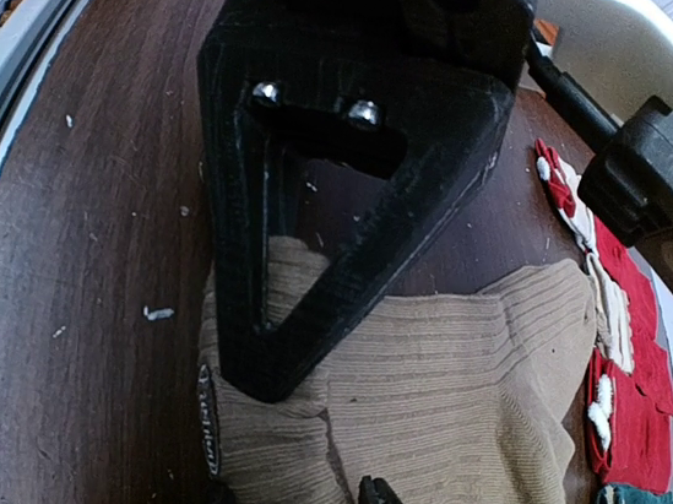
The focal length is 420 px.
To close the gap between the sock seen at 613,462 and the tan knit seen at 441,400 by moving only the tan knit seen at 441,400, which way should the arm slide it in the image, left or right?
Right.
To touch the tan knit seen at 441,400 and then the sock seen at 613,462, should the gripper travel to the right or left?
Right.
